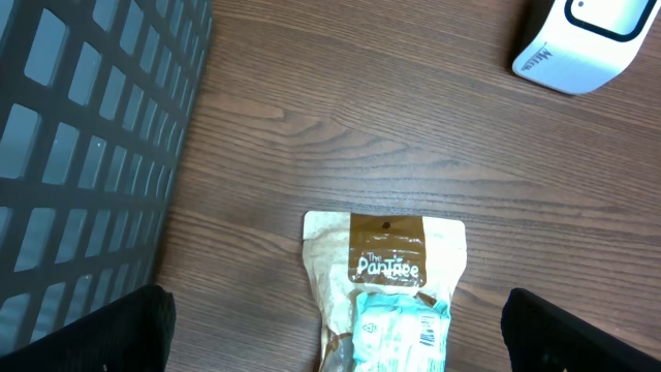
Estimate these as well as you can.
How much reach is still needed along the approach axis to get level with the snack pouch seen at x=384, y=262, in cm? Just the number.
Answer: 16.5
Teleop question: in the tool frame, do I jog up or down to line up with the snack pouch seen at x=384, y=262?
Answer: down
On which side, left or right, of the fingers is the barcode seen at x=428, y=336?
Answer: right
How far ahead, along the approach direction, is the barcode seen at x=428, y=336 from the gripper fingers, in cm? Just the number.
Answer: 11.8
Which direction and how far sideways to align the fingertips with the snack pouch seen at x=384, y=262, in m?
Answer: 0.047 to the right
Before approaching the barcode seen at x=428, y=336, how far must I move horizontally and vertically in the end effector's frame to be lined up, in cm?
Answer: 7.8 to the right, 15.4 down
